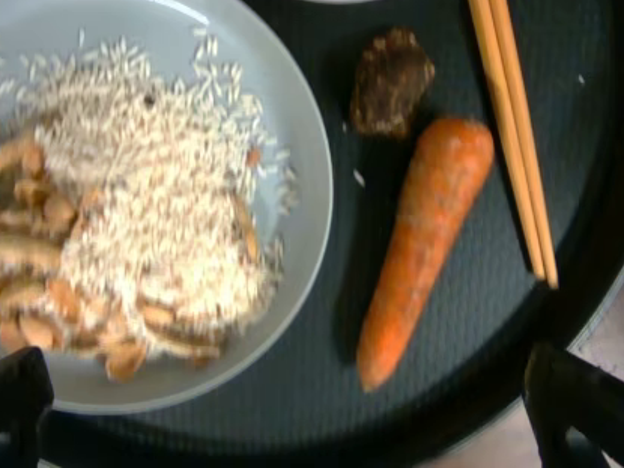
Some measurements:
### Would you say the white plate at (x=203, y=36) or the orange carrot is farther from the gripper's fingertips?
the white plate

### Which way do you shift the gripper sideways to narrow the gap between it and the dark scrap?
right

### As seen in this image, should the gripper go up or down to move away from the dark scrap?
down

